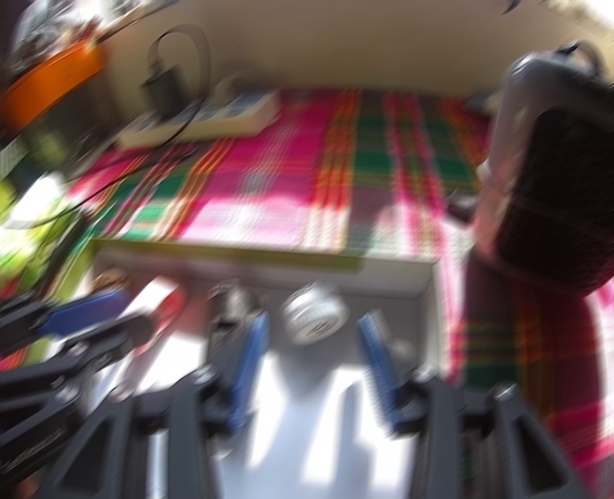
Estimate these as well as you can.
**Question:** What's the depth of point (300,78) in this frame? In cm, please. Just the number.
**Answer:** 36.7

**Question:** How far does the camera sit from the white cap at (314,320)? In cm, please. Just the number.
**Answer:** 12.4

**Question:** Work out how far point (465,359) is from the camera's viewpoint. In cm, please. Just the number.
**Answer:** 12.5

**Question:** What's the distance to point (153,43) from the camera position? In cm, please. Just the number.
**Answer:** 33.4

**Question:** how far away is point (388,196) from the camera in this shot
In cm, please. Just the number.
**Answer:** 20.5

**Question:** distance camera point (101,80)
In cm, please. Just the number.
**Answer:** 36.4

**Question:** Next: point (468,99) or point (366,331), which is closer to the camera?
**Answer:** point (366,331)

